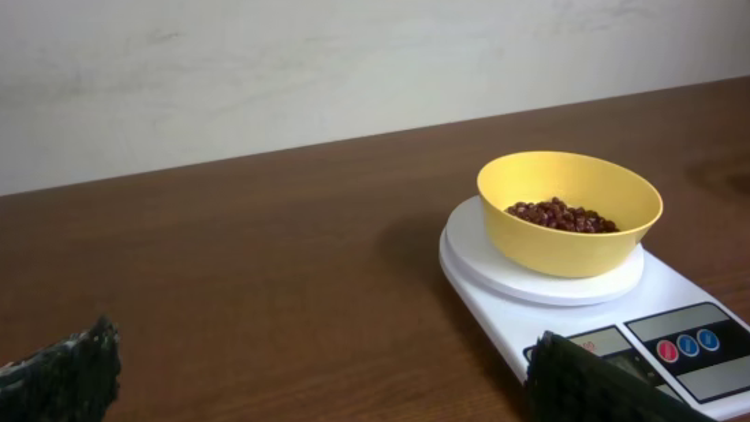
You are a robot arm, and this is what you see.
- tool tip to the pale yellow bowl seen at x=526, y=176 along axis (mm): 268
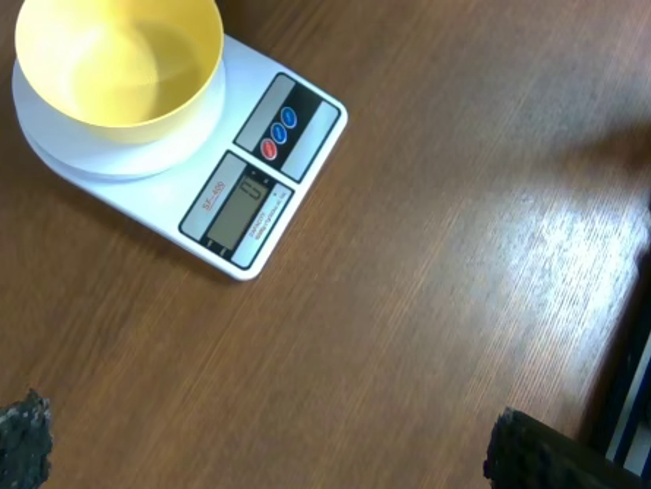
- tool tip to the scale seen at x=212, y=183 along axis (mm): 246
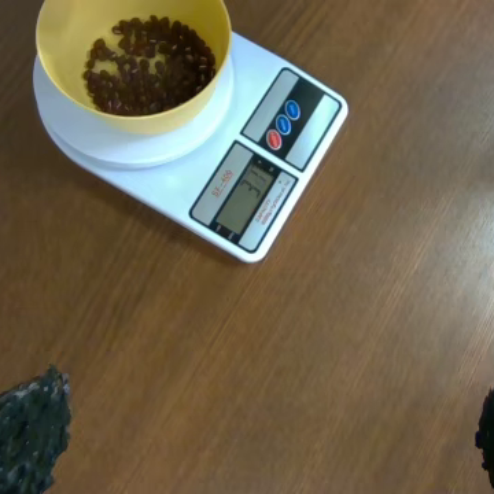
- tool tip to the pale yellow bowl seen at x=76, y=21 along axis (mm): 264
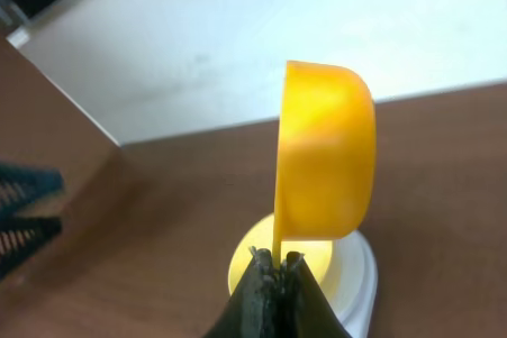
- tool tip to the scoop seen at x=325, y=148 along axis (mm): 12
